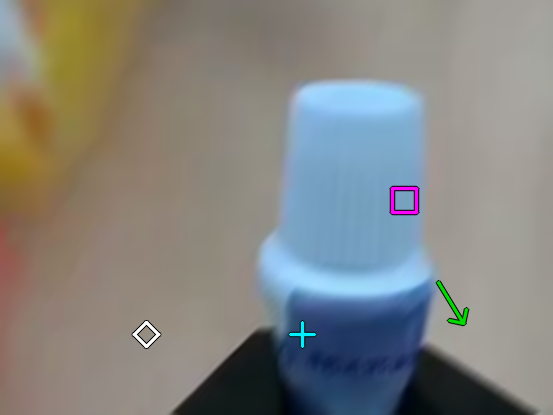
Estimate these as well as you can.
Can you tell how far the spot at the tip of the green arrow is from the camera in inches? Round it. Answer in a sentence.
I'd estimate 10 inches.
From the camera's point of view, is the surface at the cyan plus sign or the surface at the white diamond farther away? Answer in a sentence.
The surface at the white diamond, it's more distant.
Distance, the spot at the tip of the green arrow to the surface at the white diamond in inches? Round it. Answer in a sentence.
They're about 4 inches apart.
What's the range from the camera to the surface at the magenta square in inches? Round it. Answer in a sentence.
It's 3 inches away.
